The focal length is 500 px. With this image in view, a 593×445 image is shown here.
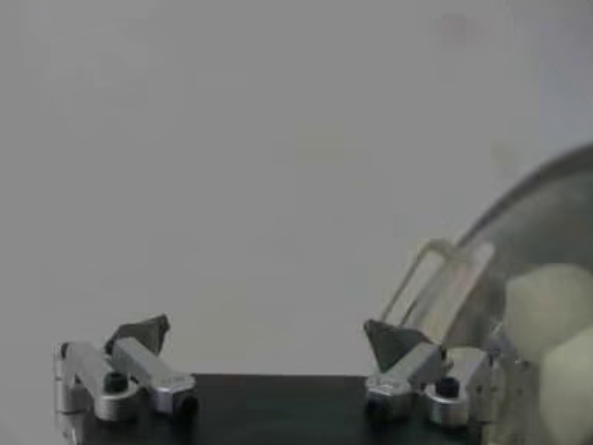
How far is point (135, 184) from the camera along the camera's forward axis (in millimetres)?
655

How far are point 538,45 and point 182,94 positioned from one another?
0.547 meters

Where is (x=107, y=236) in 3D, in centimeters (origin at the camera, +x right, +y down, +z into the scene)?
(-24.7, 1.8, 63.8)

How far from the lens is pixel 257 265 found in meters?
0.667

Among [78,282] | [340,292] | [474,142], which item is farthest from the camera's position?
[474,142]

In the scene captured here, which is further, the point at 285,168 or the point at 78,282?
the point at 285,168

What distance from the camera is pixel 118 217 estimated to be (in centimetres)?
64.4

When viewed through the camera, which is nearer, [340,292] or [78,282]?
[78,282]

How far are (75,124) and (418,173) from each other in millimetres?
473

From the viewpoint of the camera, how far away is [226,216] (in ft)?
2.209

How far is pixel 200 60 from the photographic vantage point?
693mm

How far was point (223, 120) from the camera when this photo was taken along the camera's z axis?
0.686 m

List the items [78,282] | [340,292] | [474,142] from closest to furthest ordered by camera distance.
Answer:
1. [78,282]
2. [340,292]
3. [474,142]

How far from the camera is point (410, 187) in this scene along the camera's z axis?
710mm

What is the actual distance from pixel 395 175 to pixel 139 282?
0.373m

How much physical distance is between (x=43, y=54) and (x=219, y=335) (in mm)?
446

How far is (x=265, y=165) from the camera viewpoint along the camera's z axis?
0.695 m

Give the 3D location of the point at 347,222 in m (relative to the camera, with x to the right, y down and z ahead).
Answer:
(0.068, -0.001, 0.699)

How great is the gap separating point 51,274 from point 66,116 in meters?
0.210

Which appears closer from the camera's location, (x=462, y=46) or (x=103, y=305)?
(x=103, y=305)

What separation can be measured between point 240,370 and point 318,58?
0.443 meters

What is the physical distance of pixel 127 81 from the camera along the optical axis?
0.668 meters

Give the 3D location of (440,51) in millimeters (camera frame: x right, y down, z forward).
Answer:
(213, -255, 761)
